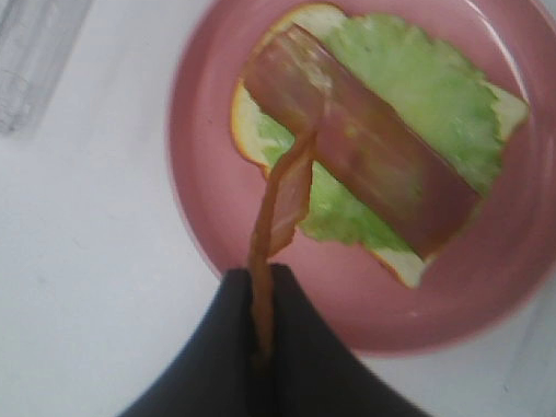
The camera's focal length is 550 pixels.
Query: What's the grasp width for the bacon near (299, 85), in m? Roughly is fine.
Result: 0.04 m
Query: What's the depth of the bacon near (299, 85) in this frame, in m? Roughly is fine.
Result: 0.27 m
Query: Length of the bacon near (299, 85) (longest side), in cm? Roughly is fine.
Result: 13 cm
